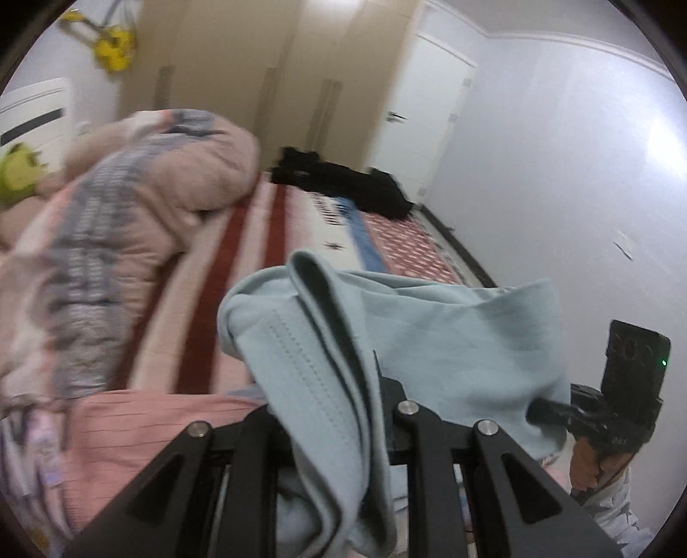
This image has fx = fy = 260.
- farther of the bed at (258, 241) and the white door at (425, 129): white door
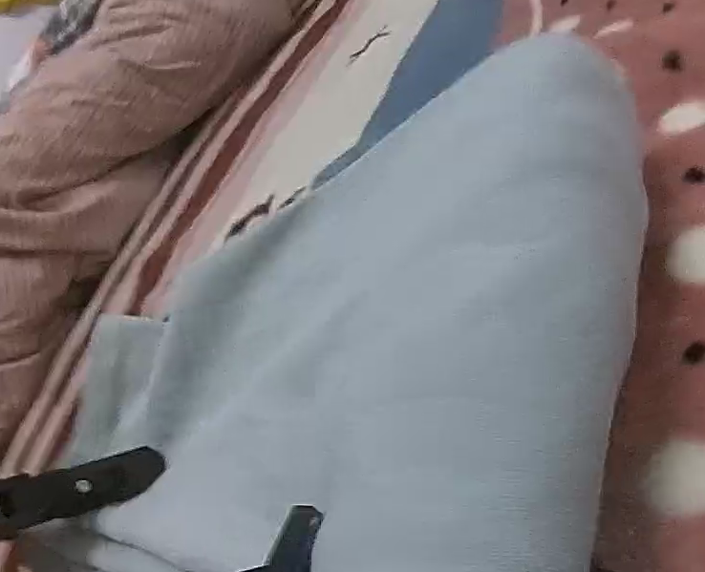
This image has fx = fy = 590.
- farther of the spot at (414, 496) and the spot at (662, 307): spot at (662, 307)
